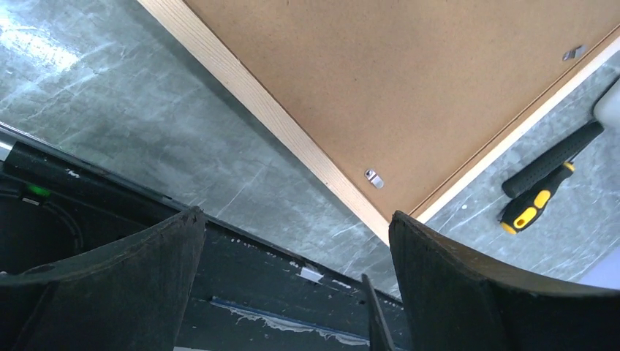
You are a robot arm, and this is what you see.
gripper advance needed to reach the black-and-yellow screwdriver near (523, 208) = 12.0 cm
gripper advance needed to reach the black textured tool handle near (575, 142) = 17.0 cm
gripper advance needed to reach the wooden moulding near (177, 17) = 7.6 cm
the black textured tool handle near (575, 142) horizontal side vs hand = right
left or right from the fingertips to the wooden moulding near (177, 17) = left
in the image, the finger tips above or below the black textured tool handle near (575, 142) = below
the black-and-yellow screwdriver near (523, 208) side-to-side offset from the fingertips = right 25.0 cm
